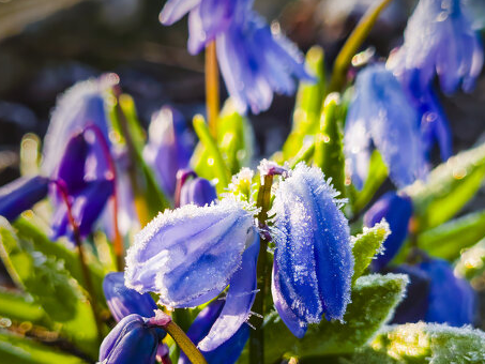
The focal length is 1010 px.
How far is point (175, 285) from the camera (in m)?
0.087
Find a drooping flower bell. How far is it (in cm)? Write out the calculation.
Position in the image: (309, 249)
Edge pixels: (303, 333), (305, 164)
Size in pixels = √((305 - 303)² + (333 - 164)²) = 169 px
Actual size ≈ 1.5 cm
Distance = focal length × actual size / size in pixels = 1010 × 1.5 / 169 = 9.0 cm
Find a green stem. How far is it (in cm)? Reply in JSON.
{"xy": [260, 347], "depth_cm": 10.0}
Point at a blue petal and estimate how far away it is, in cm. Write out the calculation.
Position in the image: (191, 252)
Edge pixels: (130, 287), (252, 217)
Size in pixels = √((252 - 130)² + (287 - 217)²) = 141 px
Actual size ≈ 1.2 cm
Distance = focal length × actual size / size in pixels = 1010 × 1.2 / 141 = 8.6 cm
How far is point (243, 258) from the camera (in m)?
0.089
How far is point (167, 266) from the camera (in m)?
0.087
